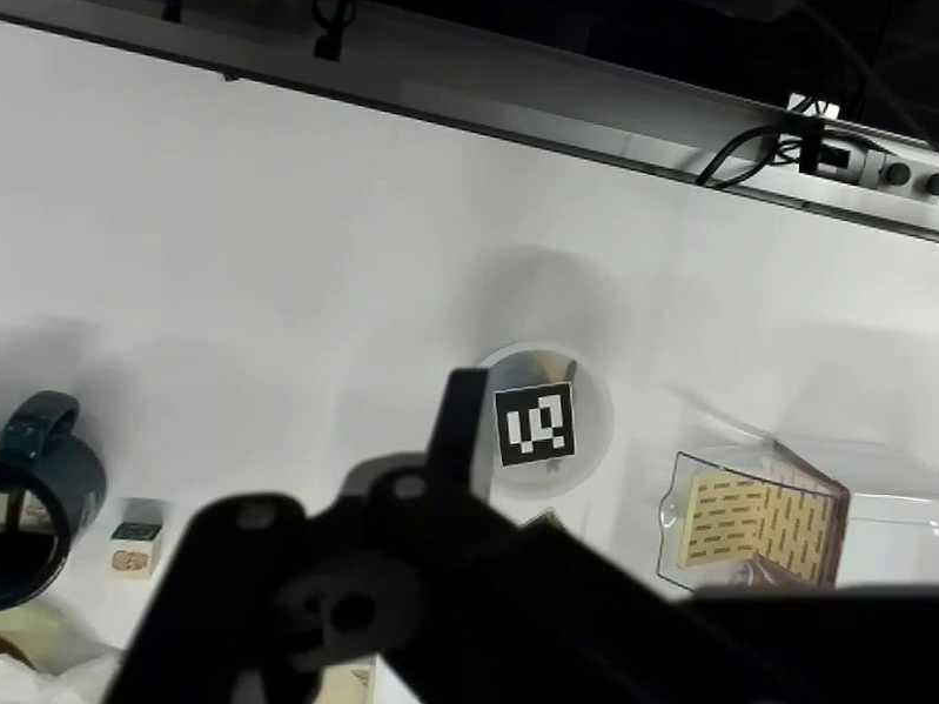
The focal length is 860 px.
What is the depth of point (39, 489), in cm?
54.9
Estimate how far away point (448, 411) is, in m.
0.138
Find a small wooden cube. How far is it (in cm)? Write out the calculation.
Pixel: (135, 537)
Opposite edges: (129, 578), (136, 522)
Span in pixels = sqrt((136 - 129)**2 + (578 - 522)**2) = 56 px
Actual span ~ 4.0 cm
Distance = focal length * actual span / span in pixels = 860 * 4.0 / 56 = 61.4 cm
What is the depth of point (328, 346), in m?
0.659
